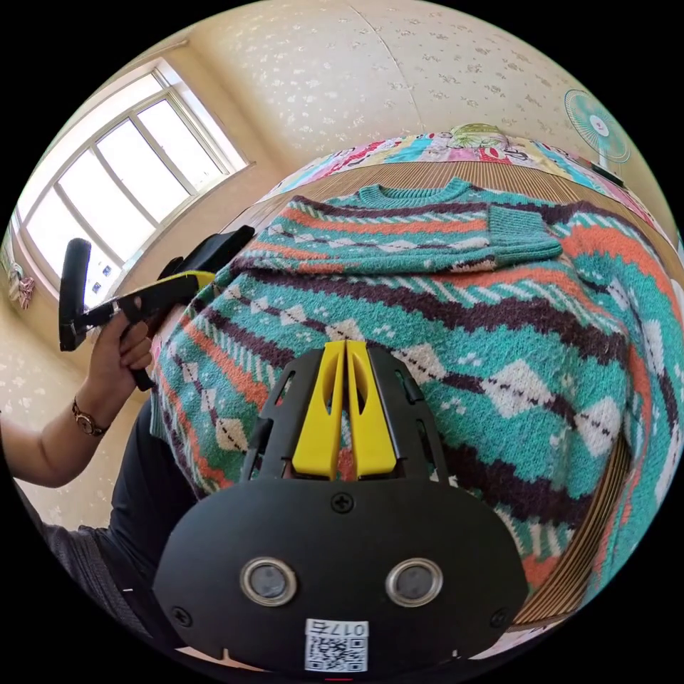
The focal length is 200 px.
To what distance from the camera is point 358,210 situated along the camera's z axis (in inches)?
12.72

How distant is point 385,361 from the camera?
0.10 m

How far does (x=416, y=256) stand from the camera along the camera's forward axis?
0.19m

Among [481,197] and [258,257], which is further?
[258,257]

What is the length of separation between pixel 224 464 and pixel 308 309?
0.636ft

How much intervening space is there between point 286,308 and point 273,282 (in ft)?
0.25

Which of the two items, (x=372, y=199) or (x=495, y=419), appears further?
(x=372, y=199)

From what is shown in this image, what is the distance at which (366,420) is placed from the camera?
7.4 cm

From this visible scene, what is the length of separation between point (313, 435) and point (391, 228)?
29.0 cm

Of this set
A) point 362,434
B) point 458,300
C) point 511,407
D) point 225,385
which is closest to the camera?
point 362,434

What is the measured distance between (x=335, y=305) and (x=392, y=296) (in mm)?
64

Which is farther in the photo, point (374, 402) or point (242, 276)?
point (242, 276)

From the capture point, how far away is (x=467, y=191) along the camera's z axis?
0.23 meters

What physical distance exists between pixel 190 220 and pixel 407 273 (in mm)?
1758

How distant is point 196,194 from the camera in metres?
1.11

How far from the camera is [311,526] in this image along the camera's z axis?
39 millimetres

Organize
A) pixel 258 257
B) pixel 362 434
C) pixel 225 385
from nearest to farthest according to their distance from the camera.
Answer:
pixel 362 434
pixel 225 385
pixel 258 257

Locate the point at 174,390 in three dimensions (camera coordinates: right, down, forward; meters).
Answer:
(-0.257, 0.062, 0.241)

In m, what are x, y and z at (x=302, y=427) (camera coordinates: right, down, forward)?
(-0.015, 0.029, 0.071)

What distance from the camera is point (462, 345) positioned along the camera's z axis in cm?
13.9

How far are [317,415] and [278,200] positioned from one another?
1013mm

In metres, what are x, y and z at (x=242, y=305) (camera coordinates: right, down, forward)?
(-0.161, -0.072, 0.295)

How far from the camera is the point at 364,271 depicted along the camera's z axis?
21.8cm
